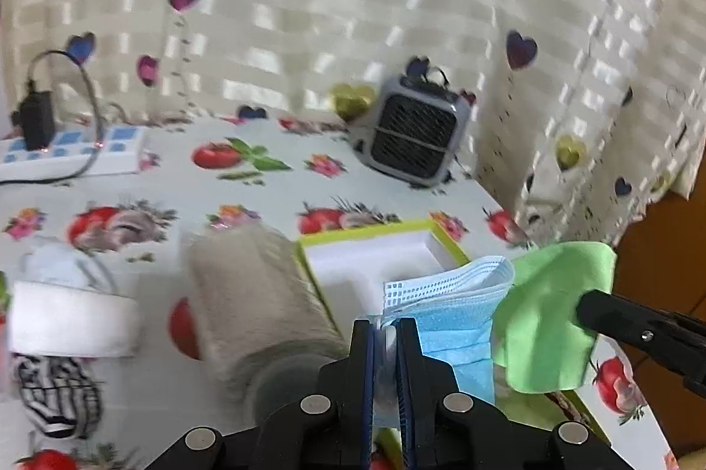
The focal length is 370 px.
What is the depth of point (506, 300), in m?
0.197
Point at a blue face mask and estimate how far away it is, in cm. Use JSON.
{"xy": [453, 314], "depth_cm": 14.1}
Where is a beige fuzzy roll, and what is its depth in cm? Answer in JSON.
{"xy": [254, 300], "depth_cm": 21.2}
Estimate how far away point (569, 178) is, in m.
0.704
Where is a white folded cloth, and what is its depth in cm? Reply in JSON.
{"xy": [73, 325], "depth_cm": 17.8}
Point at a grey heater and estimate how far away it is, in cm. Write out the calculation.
Location: (411, 139)
Edges: (370, 108), (458, 145)
Size in the image = √((458 − 370)² + (145 − 108)²) = 95 px
Real size ≈ 12.2 cm
Depth = focal length × real size ÷ size in the image = 370 × 12.2 ÷ 95 = 47.5 cm
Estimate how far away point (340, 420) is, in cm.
7.5
